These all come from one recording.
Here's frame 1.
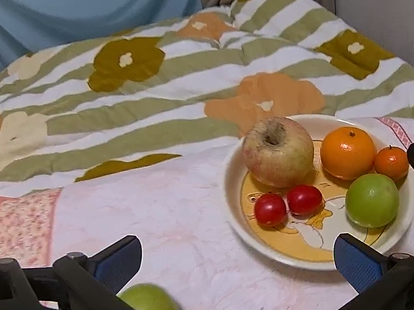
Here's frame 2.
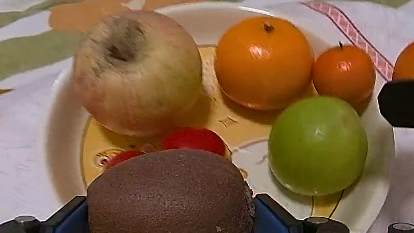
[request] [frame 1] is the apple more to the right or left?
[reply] Right
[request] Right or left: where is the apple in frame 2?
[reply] Left
